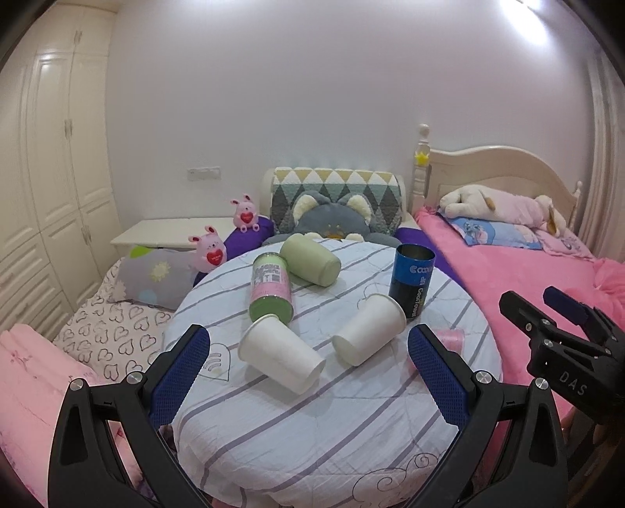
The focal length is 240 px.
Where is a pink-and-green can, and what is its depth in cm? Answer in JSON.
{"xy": [271, 287], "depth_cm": 34.5}
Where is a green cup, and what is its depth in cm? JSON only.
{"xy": [311, 260], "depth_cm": 44.1}
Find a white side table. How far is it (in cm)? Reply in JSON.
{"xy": [171, 231], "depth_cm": 137.3}
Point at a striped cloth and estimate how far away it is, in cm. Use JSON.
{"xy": [312, 437], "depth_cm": 20.4}
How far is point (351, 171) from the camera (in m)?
1.227
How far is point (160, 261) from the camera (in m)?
1.063
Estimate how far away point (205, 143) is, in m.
1.285
